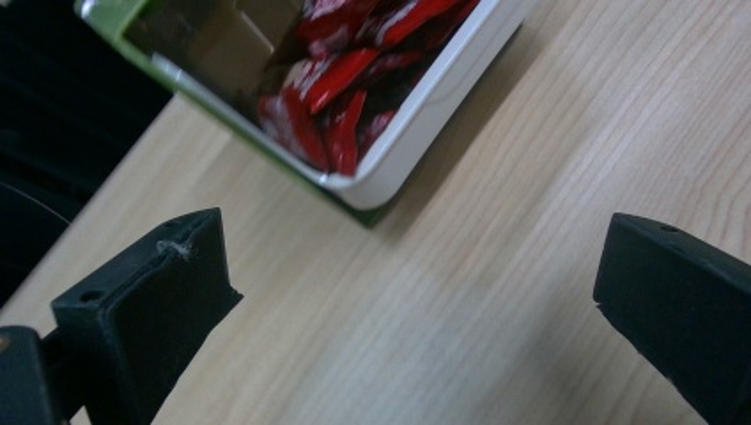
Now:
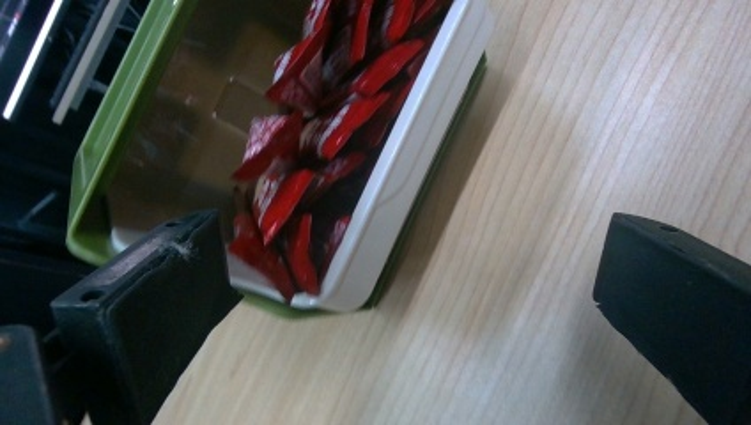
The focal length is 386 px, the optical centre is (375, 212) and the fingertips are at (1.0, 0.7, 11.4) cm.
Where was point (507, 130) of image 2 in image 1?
[535, 82]
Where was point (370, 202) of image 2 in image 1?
[422, 97]
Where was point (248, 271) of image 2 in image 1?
[289, 138]
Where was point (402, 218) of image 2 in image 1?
[440, 127]
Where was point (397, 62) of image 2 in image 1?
out of view
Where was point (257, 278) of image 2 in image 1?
[295, 149]
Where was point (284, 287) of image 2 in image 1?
[319, 163]
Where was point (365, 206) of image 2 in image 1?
[416, 100]
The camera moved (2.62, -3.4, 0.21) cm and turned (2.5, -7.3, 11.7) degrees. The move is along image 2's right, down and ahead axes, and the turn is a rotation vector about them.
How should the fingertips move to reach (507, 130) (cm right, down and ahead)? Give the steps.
Match in image 1: (535, 82)
Lens distortion: small
With the camera's turn undone = (535, 82) rotated by (-2.5, 7.3, -11.7) degrees = (562, 57)
Shift in y = 57 − 130 = -73 px
Pixels from centre = 57 − 212 = -155 px
Depth = (focal length × move down − pixels from centre × move ahead) ÷ shift = (386 × (-3.4) − (-155) × 0.21) ÷ (-73) = (-1312.4 − (-32.55)) ÷ (-73) = -1279.85 ÷ (-73) = 17.5 cm
Right of the camera = (x − centre x) × depth ÷ focal length = (507 − 375) × 17.5 ÷ 386 = 6.0 cm
Down from the camera = (y − centre y) × depth ÷ focal length = (130 − 212) × 17.5 ÷ 386 = -3.7 cm
Offset = (right, down, depth) − fingertips = (6.0, -3.7, 17.5) − (1.0, 0.7, 11.4) = (5.0, -4.4, 6.1) cm
Between the fingers? no
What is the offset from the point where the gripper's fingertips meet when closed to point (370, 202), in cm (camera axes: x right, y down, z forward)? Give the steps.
Match in image 1: (422, 97)
Lens distortion: small
With the camera's turn undone = (422, 97) rotated by (-2.5, 7.3, -11.7) degrees = (449, 101)
Shift in y = 101 − 202 = -101 px
Pixels from centre = 101 − 212 = -111 px
Depth = (focal length × move down − pixels from centre × move ahead) ÷ shift = (386 × (-3.4) − (-111) × 0.21) ÷ (-101) = (-1312.4 − (-23.31)) ÷ (-101) = -1289.09 ÷ (-101) = 12.8 cm
Right of the camera = (x − centre x) × depth ÷ focal length = (370 − 375) × 12.8 ÷ 386 = -0.2 cm
Down from the camera = (y − centre y) × depth ÷ focal length = (202 − 212) × 12.8 ÷ 386 = -0.3 cm
Offset = (right, down, depth) − fingertips = (-0.2, -0.3, 12.8) − (1.0, 0.7, 11.4) = (-1.2, -1.0, 1.4) cm
Between the fingers? no
